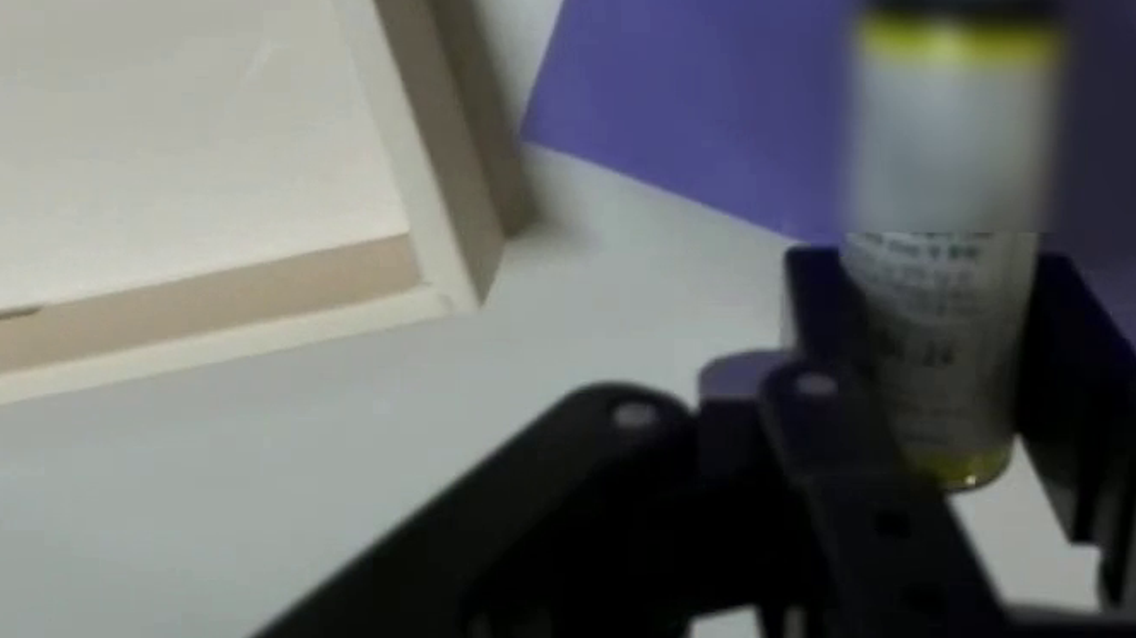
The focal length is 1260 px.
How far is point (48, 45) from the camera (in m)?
0.212
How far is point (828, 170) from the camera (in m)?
0.219
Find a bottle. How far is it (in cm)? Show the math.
Location: (955, 31)
Endpoints: (853, 161), (1048, 174)
Size in the image = √((1048 - 853)² + (174 - 161)²) = 195 px
Real size ≈ 2.3 cm
Distance = focal length · real size / size in the image = 1260 · 2.3 / 195 = 14.9 cm
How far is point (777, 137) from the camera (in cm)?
21.6
